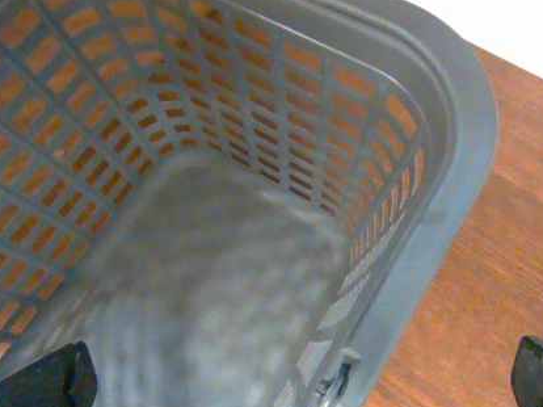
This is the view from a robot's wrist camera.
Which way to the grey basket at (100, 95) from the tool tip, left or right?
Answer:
The grey basket at (100, 95)? left.
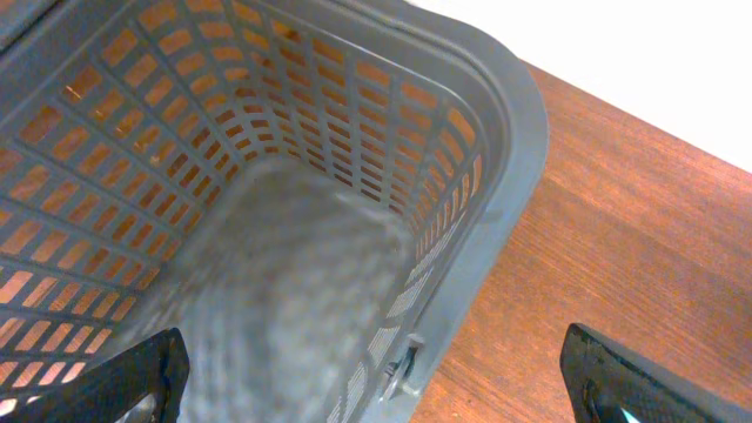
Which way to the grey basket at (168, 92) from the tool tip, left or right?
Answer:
The grey basket at (168, 92)? left.
